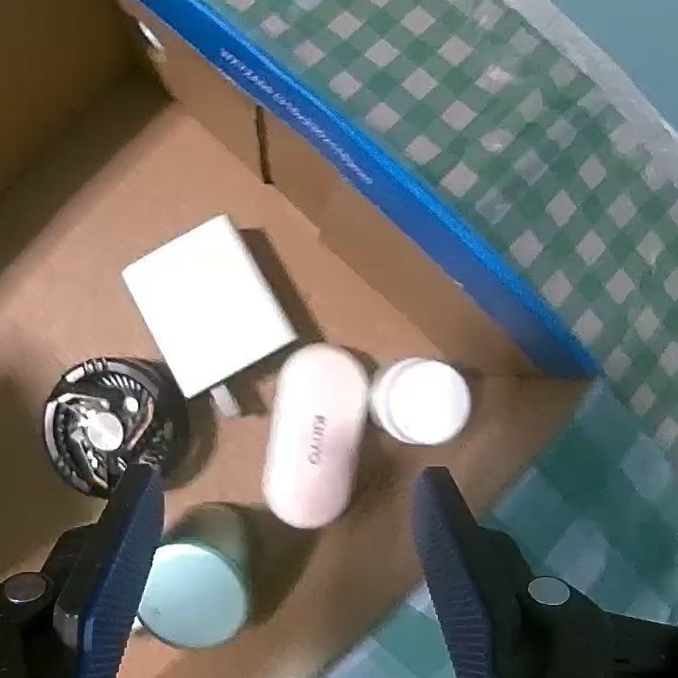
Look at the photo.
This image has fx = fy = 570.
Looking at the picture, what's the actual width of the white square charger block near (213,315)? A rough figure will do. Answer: 0.05 m or so.
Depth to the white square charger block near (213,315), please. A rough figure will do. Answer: Somewhere near 0.22 m.
